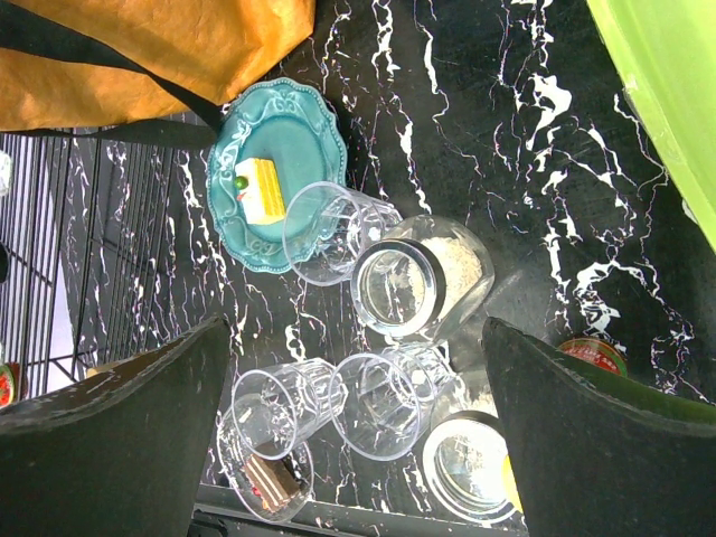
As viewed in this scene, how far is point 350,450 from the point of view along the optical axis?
1.524 ft

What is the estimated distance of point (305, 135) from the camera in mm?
457

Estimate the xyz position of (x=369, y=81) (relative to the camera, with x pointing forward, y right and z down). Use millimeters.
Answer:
(422, 7, -186)

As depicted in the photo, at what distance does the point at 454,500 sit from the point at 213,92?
471mm

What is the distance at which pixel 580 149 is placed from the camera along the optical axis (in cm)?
32.8

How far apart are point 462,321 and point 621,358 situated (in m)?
0.115

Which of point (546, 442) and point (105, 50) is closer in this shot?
point (546, 442)

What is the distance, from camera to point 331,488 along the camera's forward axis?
18.92 inches

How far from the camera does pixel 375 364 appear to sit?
38.9 cm

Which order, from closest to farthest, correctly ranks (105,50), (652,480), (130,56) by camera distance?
(652,480), (105,50), (130,56)

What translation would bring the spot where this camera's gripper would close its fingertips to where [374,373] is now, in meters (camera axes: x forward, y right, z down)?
(0.245, 0.012, 0.070)

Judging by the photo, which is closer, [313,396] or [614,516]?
[614,516]

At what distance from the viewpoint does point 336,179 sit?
42.4 centimetres

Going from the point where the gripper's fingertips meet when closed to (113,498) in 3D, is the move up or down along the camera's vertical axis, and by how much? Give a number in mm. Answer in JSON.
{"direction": "down", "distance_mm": 22}

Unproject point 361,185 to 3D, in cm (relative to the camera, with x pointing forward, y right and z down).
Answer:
(43.5, -0.1, -8.7)

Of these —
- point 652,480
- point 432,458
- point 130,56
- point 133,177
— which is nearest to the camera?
point 652,480

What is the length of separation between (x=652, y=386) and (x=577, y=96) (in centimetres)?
22.0

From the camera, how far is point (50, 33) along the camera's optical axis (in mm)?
319

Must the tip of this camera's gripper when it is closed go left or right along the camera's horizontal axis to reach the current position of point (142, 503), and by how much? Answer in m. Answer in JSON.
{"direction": "left", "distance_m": 0.044}

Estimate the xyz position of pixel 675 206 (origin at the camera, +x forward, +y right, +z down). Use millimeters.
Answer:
(298, 215, -46)

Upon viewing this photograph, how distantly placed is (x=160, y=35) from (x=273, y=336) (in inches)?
12.74

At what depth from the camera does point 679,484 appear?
0.059m

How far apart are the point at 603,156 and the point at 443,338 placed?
180mm

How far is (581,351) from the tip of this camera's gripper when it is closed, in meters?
0.195

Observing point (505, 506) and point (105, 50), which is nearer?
point (505, 506)

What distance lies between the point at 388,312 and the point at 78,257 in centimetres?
68.4

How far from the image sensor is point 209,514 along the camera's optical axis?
0.603m
